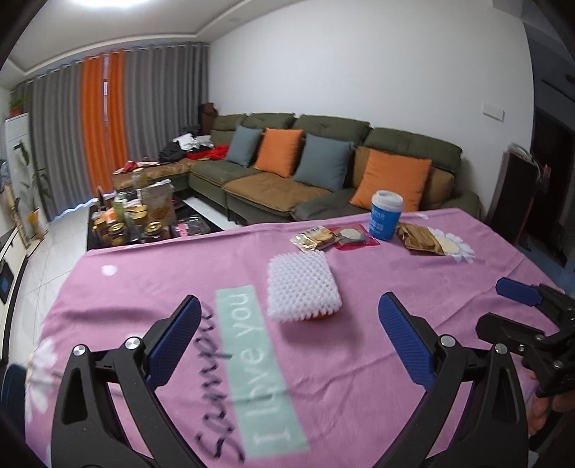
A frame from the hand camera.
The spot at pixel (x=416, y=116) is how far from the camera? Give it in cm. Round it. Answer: Its depth is about 127 centimetres.
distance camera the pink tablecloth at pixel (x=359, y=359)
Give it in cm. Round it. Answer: Approximately 18 centimetres.
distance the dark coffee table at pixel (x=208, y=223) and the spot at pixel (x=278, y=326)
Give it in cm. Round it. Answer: Roughly 88 centimetres in a straight line.
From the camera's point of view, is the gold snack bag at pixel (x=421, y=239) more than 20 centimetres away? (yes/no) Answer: yes
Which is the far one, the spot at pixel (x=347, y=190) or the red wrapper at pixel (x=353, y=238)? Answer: The spot at pixel (x=347, y=190) is further.
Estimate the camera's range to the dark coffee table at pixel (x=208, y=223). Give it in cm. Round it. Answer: About 100 centimetres.
